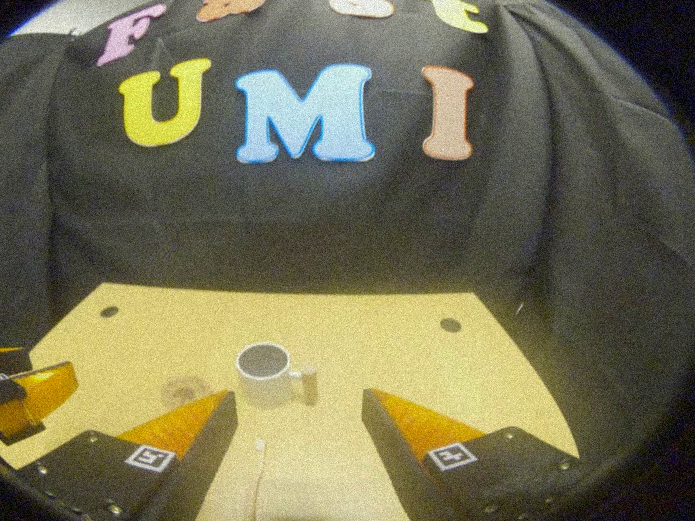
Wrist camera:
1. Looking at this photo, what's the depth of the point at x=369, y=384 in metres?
0.453 m
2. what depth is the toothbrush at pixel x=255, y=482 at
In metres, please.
0.241 m
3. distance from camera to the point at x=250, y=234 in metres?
0.758 m
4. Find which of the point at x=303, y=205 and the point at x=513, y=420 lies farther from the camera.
the point at x=303, y=205
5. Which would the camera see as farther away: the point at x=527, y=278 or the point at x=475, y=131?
the point at x=527, y=278
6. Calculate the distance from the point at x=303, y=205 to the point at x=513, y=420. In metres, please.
0.735 m
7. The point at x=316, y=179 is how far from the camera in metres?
0.706 m
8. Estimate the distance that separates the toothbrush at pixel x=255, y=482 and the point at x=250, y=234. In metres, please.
0.682 m
